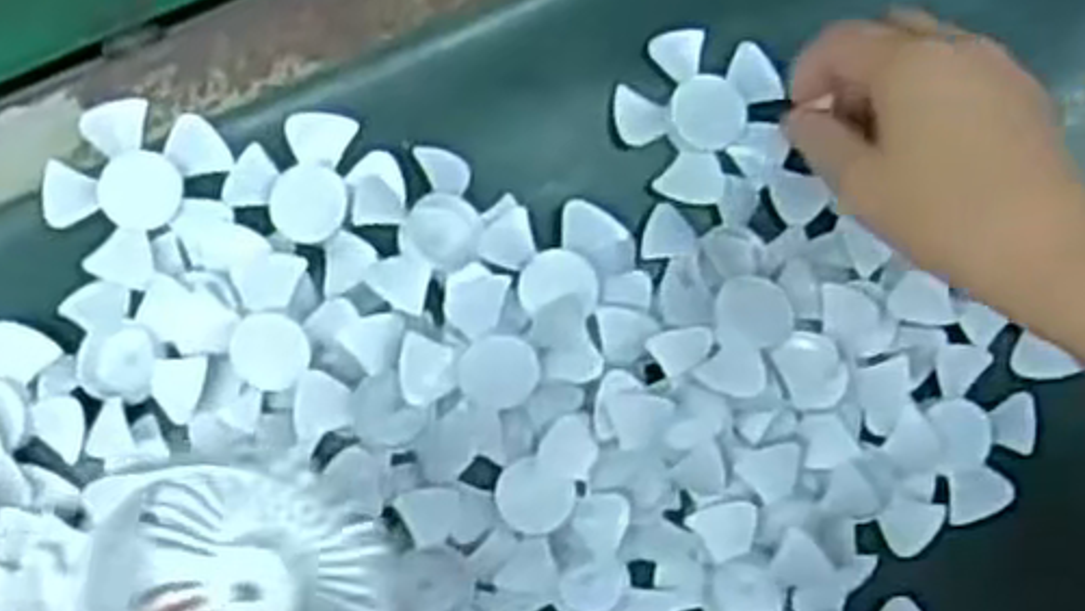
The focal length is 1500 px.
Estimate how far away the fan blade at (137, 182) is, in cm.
60.5
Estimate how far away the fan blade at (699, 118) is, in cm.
63.2
